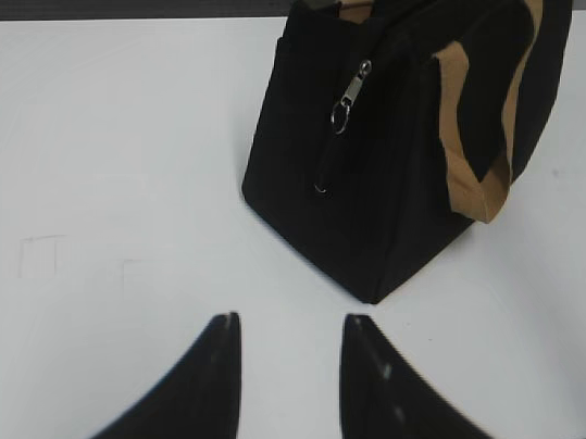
Q1. Compute the depth of the zipper in camera coordinates.
A1. Around 31.3 cm.

Q2. Please estimate how far the spot at (236,63) lies from the spot at (15,271).
A2. 33.5 cm

Q3. For the log: distance between the spot at (510,149) and the spot at (49,436)?
A3. About 35.8 cm apart.

